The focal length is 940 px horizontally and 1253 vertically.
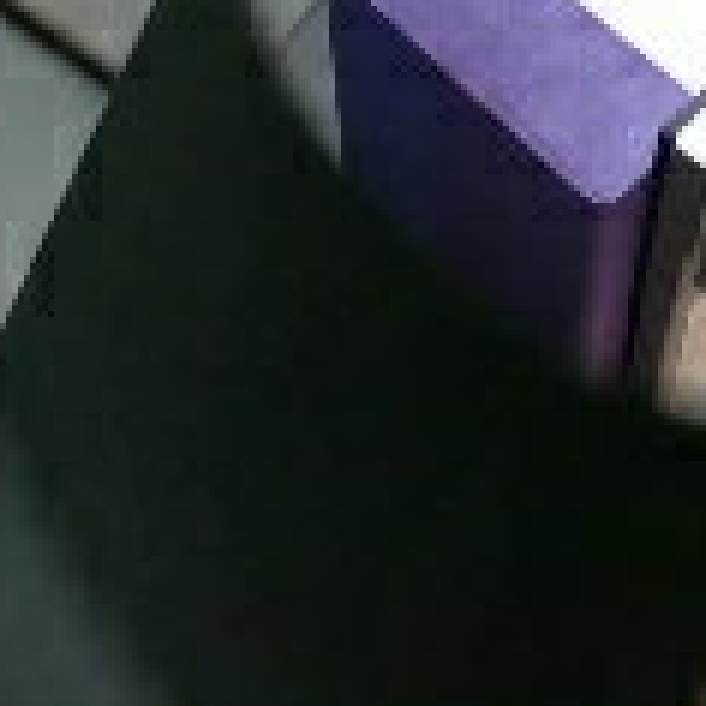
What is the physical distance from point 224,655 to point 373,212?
0.159ft

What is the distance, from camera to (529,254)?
0.117 m

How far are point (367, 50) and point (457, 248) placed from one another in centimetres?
2.3

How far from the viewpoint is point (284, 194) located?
134 mm

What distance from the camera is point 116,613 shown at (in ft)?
0.447

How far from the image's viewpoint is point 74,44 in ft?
1.418

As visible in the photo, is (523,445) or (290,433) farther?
(290,433)

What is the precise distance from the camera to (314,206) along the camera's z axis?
0.131m

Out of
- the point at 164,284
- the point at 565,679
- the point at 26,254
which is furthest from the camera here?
the point at 26,254

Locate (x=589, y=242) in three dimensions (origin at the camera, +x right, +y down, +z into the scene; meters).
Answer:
(0.028, -0.010, 0.107)

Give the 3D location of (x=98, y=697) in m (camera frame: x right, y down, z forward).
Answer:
(-0.031, 0.032, 0.118)

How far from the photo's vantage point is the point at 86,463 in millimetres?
149

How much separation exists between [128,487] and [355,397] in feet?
0.135

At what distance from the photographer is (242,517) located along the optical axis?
12.9cm

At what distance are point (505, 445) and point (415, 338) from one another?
1.7cm

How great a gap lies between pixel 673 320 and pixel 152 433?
76 millimetres

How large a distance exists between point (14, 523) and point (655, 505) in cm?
8.9

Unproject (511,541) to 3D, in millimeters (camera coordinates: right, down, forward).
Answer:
(18, 16, 105)

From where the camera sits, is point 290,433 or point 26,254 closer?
point 290,433

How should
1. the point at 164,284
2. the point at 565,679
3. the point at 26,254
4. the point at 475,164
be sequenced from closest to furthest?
the point at 565,679
the point at 475,164
the point at 164,284
the point at 26,254

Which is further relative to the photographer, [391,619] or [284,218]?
[284,218]

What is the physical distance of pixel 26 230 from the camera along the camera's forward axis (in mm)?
233

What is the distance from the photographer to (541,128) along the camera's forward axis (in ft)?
0.365
